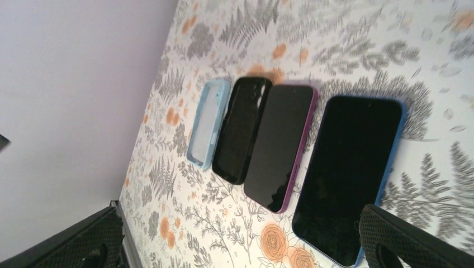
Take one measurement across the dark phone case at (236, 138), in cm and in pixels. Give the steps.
Actual size ≈ 15.2 cm
Edge pixels: (225, 179), (254, 77)
Size in the image = √((254 − 225)² + (179 − 77)²) = 106 px
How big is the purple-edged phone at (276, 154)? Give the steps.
Actual size ≈ 14.4 cm
Edge pixels: (262, 205), (296, 85)
Size in the image = √((296 − 262)² + (205 − 85)²) = 125 px
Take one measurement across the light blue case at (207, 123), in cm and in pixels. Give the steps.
Actual size ≈ 15.6 cm
Edge pixels: (196, 165), (219, 79)
Size in the image = √((219 − 196)² + (165 − 79)²) = 89 px
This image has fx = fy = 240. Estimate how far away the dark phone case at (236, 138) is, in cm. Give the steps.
Depth = focal length × actual size ÷ size in the image = 240 × 15.2 ÷ 106 = 34.4 cm
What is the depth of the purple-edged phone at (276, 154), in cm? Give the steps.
Depth = focal length × actual size ÷ size in the image = 240 × 14.4 ÷ 125 = 27.6 cm
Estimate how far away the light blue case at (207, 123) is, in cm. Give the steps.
Depth = focal length × actual size ÷ size in the image = 240 × 15.6 ÷ 89 = 42.1 cm
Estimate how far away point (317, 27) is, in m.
0.281
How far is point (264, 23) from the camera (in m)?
0.363
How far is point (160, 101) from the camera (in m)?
0.646
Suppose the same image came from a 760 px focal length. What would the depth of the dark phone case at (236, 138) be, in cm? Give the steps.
Depth = focal length × actual size ÷ size in the image = 760 × 15.2 ÷ 106 = 109.0 cm
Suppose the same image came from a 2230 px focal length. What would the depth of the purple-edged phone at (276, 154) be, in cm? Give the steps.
Depth = focal length × actual size ÷ size in the image = 2230 × 14.4 ÷ 125 = 256.9 cm
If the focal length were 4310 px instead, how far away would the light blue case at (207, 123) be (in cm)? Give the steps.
Depth = focal length × actual size ÷ size in the image = 4310 × 15.6 ÷ 89 = 755.5 cm
